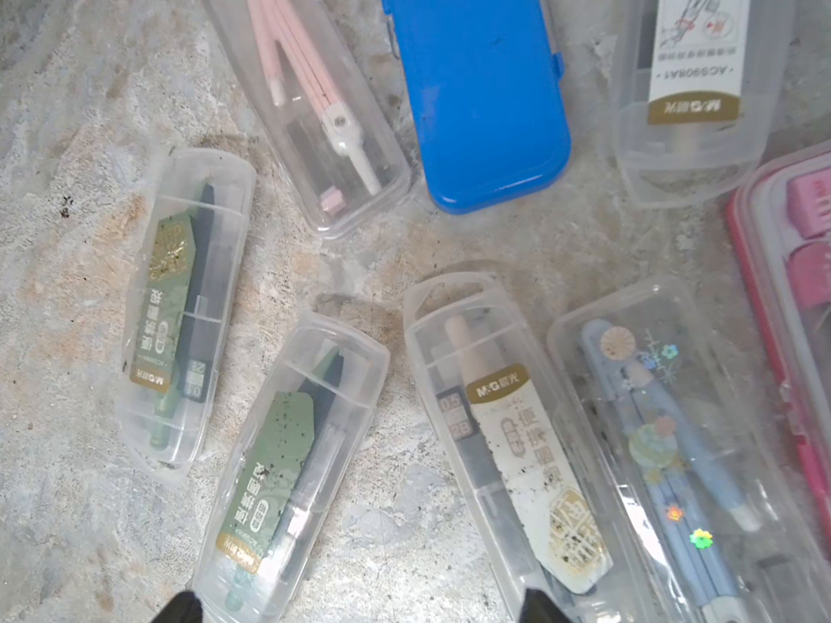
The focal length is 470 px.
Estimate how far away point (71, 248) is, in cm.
25.3
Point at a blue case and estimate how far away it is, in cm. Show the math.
Pixel: (483, 64)
Opposite edges: (401, 59), (547, 23)
Size in the image = sqrt((547 - 401)**2 + (59 - 23)**2) = 150 px
Actual size ~ 5.3 cm
Distance from the camera = focal length * actual size / size in the image = 470 * 5.3 / 150 = 16.6 cm
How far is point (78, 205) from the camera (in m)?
0.25
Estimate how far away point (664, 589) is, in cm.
16.3
